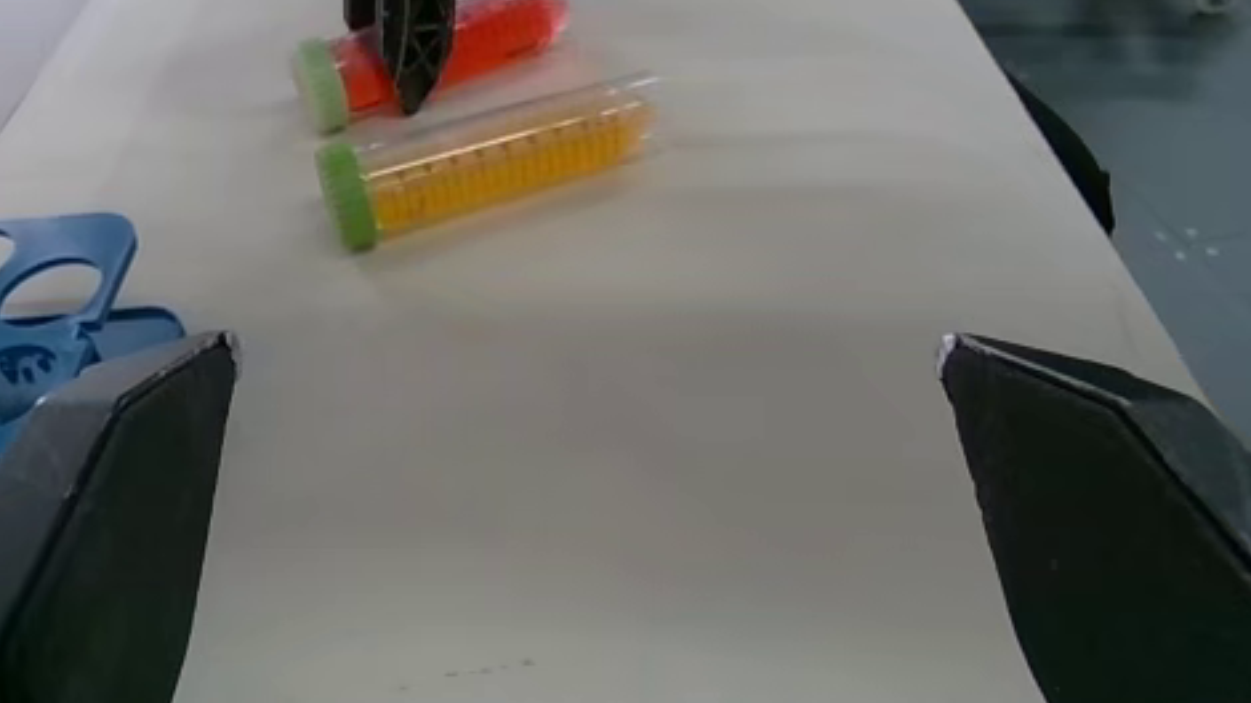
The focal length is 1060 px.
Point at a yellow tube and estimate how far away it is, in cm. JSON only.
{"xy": [467, 166], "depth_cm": 35.5}
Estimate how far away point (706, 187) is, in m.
0.367
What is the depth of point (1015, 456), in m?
0.091
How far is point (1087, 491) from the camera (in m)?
0.079
